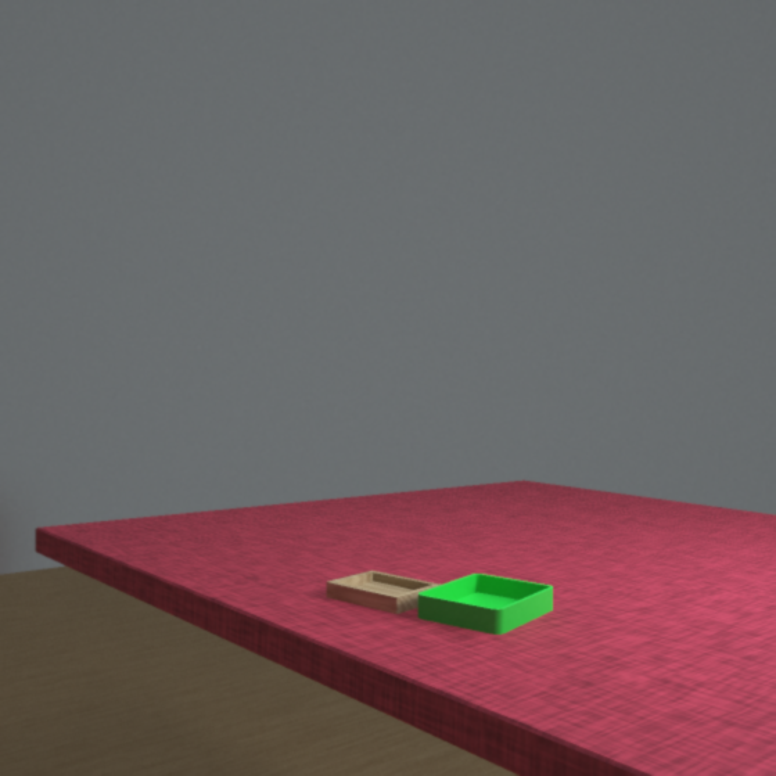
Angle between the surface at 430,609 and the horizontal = 90 deg
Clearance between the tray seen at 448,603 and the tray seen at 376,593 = 0.012 m
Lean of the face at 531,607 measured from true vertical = 0 deg
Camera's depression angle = 1 deg
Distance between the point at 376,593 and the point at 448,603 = 0.069 m
